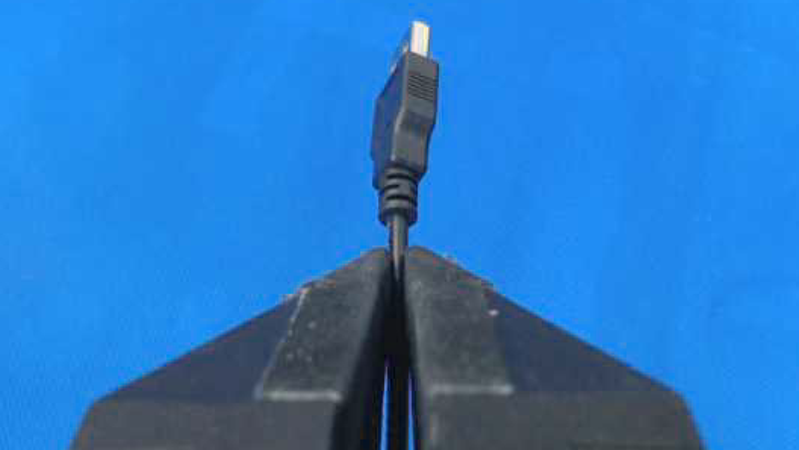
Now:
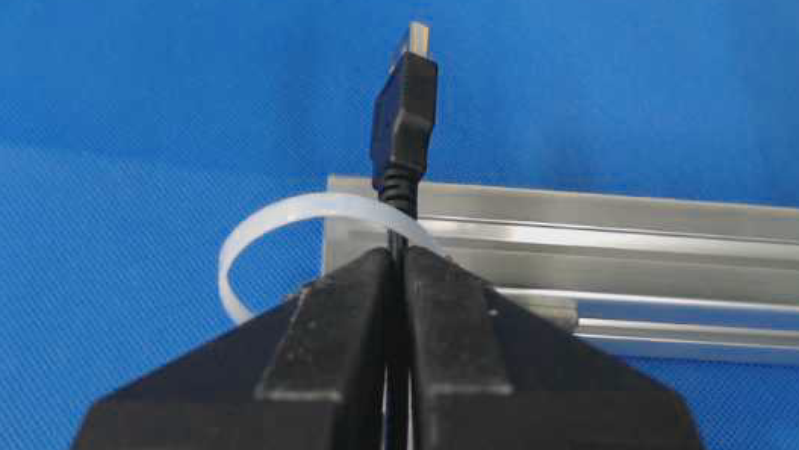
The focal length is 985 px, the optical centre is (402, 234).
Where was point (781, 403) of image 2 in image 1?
out of view
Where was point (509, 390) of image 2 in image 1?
on the gripper
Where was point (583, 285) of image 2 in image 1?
out of view
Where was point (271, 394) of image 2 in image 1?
on the gripper
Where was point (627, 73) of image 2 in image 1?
out of view
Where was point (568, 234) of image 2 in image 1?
out of view
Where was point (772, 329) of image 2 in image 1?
out of view
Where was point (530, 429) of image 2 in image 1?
on the gripper
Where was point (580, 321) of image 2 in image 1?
out of view
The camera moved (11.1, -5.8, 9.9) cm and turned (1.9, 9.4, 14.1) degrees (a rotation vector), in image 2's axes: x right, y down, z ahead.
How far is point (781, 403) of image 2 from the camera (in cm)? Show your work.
Match in image 1: out of view, so can't triangulate
Depth by eye ≈ 24.6 cm
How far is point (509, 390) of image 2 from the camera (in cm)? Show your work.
Match in image 1: it moves with the camera, so can't triangulate
Depth by eye ≈ 9.7 cm
